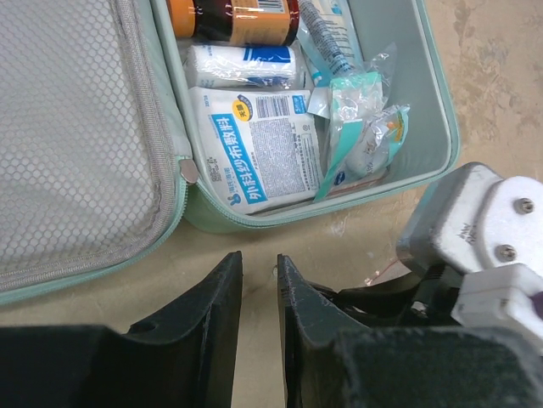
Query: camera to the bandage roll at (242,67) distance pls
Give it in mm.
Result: 248 millimeters
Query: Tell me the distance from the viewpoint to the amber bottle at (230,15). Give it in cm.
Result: 23.4 centimeters
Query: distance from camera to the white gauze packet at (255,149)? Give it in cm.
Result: 25.7 centimeters
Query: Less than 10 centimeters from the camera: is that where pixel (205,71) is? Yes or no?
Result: no
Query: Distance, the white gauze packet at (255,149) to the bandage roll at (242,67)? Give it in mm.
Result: 62 millimeters
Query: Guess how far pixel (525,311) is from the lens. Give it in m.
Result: 0.089 meters
